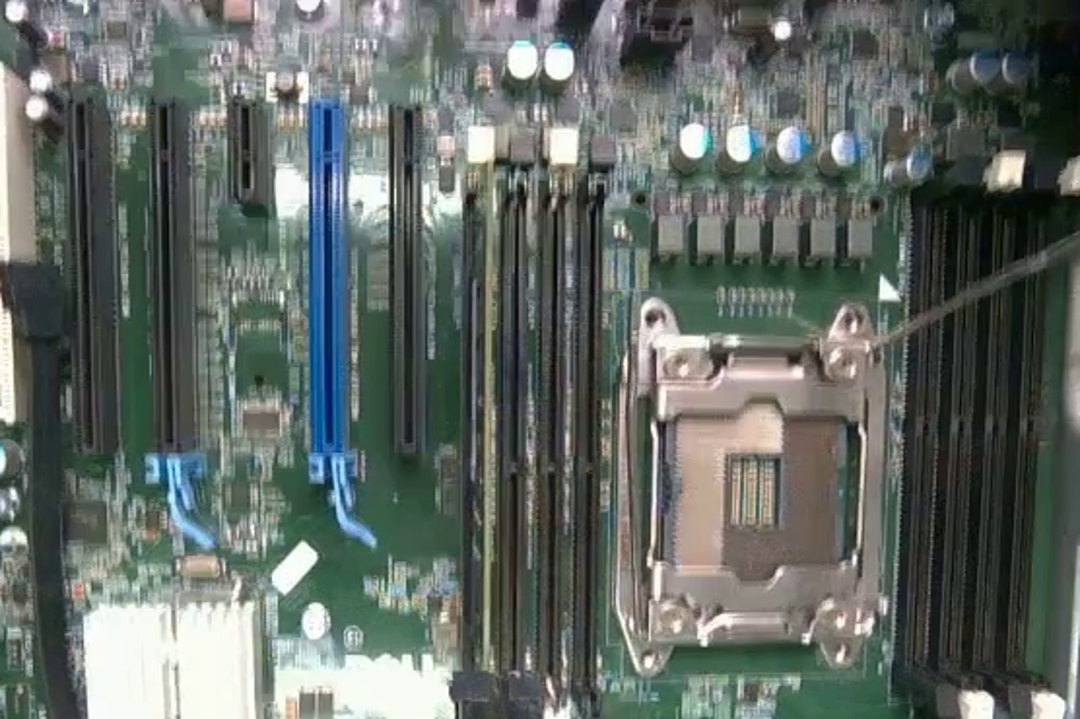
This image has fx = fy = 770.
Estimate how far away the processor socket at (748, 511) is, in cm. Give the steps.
Actual span ≈ 8.5 cm
Edge pixels: (747, 643), (750, 336)
Span in pixels = √((750 - 747)² + (643 - 336)²) = 307 px
Distance from the camera = focal length × actual span / span in pixels = 770 × 8.5 / 307 = 21.3 cm
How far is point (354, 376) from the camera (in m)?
0.207
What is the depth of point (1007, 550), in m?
0.217
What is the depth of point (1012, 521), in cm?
21.7
